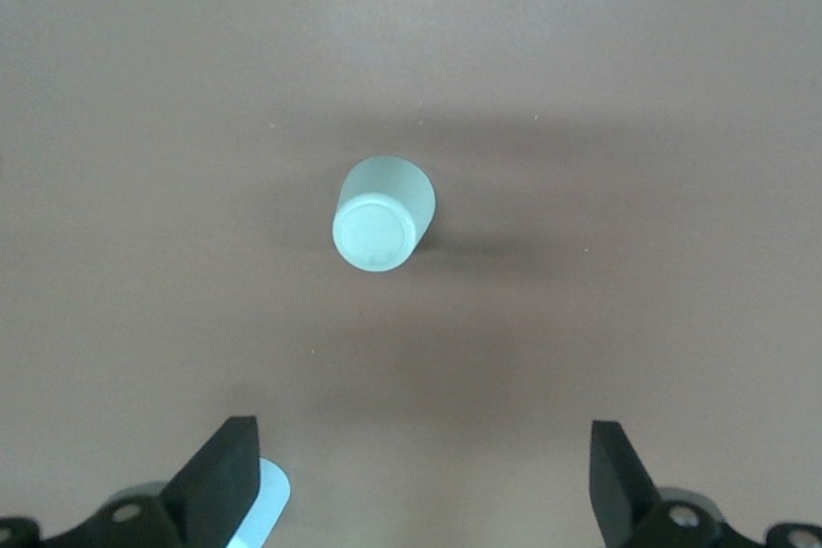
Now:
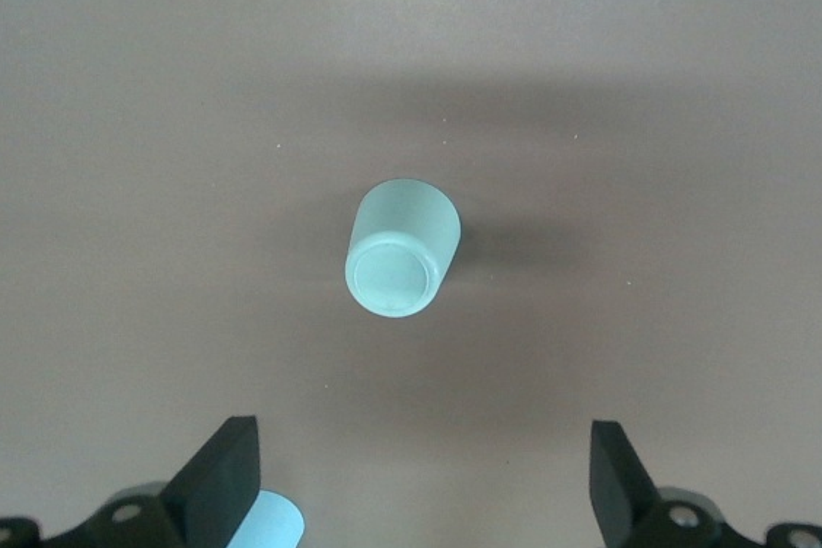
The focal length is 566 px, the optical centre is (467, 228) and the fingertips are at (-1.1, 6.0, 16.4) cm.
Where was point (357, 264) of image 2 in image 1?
[343, 222]
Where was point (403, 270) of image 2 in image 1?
[384, 227]
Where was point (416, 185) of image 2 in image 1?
[397, 160]
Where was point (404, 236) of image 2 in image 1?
[386, 198]
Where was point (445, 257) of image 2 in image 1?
[422, 221]
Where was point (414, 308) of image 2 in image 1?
[393, 262]
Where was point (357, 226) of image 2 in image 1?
[344, 193]
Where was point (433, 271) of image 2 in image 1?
[411, 232]
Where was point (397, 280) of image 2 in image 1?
[378, 236]
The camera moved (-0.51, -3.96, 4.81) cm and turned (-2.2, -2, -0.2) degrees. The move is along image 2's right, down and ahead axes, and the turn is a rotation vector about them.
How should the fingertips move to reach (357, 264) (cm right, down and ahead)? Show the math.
Match in image 1: (343, 222)
Lens distortion: small
With the camera's turn undone = (343, 222) rotated by (2.2, 2, 0.2) degrees = (363, 200)
Shift in y = 200 − 264 = -64 px
Pixels from centre = 200 − 228 = -28 px
Depth = (focal length × move down − pixels from centre × move ahead) ÷ shift = (566 × (-3.96) − (-28) × 4.81) ÷ (-64) = (-2241.36 − (-134.68)) ÷ (-64) = -2106.68 ÷ (-64) = 32.9 cm
Right of the camera = (x − centre x) × depth ÷ focal length = (357 − 467) × 32.9 ÷ 566 = -6.4 cm
Down from the camera = (y − centre y) × depth ÷ focal length = (264 − 228) × 32.9 ÷ 566 = 2.1 cm
Offset = (right, down, depth) − fingertips = (-6.4, 2.1, 32.9) − (-1.1, 6.0, 16.4) = (-5.3, -3.9, 16.5) cm
Between the fingers? no
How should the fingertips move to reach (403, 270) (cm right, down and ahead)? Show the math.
Match in image 1: (384, 227)
Lens distortion: small
With the camera's turn undone = (384, 227) rotated by (2.2, 2, 0.2) degrees = (404, 205)
Shift in y = 205 − 270 = -65 px
Pixels from centre = 205 − 228 = -23 px
Depth = (focal length × move down − pixels from centre × move ahead) ÷ shift = (566 × (-3.96) − (-23) × 4.81) ÷ (-65) = (-2241.36 − (-110.63)) ÷ (-65) = -2130.73 ÷ (-65) = 32.8 cm
Right of the camera = (x − centre x) × depth ÷ focal length = (403 − 467) × 32.8 ÷ 566 = -3.7 cm
Down from the camera = (y − centre y) × depth ÷ focal length = (270 − 228) × 32.8 ÷ 566 = 2.4 cm
Offset = (right, down, depth) − fingertips = (-3.7, 2.4, 32.8) − (-1.1, 6.0, 16.4) = (-2.6, -3.6, 16.4) cm
Between the fingers? no
